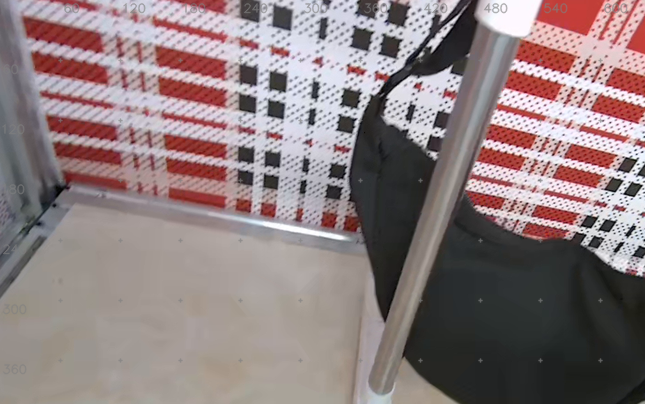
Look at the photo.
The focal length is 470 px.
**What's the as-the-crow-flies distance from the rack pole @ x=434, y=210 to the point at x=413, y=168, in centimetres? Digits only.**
5.9

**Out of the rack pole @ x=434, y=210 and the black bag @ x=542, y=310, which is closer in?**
rack pole

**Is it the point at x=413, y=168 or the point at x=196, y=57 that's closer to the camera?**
point at x=413, y=168

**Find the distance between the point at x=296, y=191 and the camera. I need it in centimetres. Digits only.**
64.1

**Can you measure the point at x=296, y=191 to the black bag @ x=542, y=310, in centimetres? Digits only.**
37.6

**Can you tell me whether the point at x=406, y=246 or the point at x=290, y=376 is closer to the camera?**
point at x=406, y=246

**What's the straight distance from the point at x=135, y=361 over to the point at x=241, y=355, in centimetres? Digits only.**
9.0

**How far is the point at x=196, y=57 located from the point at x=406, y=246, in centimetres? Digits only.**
31.0

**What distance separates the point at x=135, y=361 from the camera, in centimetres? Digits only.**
47.7

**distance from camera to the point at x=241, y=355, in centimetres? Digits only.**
48.9

